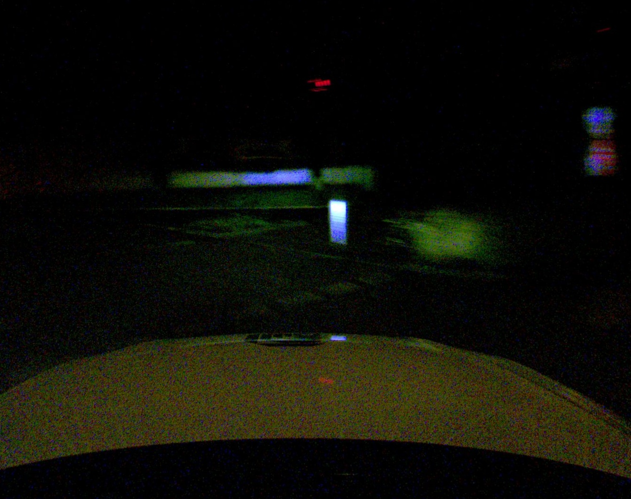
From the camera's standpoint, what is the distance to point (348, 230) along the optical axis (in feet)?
33.2

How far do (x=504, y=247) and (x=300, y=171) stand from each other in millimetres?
21515

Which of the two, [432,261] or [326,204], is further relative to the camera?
[326,204]

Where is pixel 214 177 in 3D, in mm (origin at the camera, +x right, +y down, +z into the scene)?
(-5903, -4083, 26424)

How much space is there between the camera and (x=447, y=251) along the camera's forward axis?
682cm

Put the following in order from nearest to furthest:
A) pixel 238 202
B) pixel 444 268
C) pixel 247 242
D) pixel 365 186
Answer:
pixel 444 268, pixel 247 242, pixel 238 202, pixel 365 186

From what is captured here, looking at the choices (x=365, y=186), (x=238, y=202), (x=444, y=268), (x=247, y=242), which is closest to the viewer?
(x=444, y=268)

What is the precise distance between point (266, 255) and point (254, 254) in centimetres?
29

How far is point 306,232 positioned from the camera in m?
9.99

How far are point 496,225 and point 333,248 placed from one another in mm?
2666

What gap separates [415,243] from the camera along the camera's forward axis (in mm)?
8582

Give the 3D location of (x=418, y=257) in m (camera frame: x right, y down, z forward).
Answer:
(1.45, 0.09, 6.84)

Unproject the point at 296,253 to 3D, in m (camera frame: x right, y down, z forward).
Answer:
(-0.32, 0.06, 7.93)

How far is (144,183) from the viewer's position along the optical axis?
2590 centimetres

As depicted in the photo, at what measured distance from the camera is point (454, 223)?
7.42 meters

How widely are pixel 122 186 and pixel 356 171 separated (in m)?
15.0

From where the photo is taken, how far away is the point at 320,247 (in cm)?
850

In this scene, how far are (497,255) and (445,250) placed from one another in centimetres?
67

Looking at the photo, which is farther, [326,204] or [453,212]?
[326,204]

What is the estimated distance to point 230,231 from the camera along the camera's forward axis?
9470 millimetres

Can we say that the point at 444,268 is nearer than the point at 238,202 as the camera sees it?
Yes

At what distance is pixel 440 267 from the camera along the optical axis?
21.1 feet

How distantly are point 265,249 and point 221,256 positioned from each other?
89 centimetres
